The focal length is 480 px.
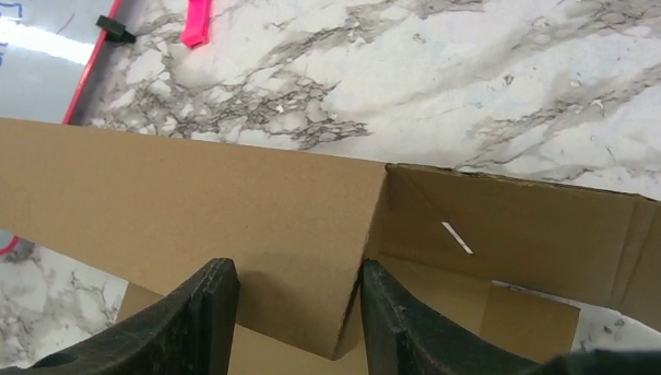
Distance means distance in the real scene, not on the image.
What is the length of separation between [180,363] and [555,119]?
292 mm

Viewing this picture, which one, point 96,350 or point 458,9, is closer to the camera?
point 96,350

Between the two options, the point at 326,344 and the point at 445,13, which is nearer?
the point at 326,344

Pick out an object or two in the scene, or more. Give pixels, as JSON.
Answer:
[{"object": "side panel", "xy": [546, 234]}]

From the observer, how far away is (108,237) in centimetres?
18.8

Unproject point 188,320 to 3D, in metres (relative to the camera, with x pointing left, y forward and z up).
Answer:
(0.029, 0.095, -0.027)

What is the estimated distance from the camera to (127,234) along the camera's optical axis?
0.605ft

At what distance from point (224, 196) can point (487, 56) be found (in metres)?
0.248

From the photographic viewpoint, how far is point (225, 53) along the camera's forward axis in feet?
1.534

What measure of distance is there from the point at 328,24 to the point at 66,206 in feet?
0.931

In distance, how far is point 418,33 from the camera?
0.376 m

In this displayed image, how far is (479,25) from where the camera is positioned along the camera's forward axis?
0.355 metres

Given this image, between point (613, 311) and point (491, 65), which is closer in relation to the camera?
point (613, 311)

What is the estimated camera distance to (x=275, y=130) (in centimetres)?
41.0

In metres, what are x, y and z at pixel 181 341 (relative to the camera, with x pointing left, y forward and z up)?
(0.028, 0.088, -0.029)

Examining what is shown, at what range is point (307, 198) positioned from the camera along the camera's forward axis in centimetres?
15.4

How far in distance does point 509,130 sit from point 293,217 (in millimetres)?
217

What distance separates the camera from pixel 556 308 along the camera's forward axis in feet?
0.879
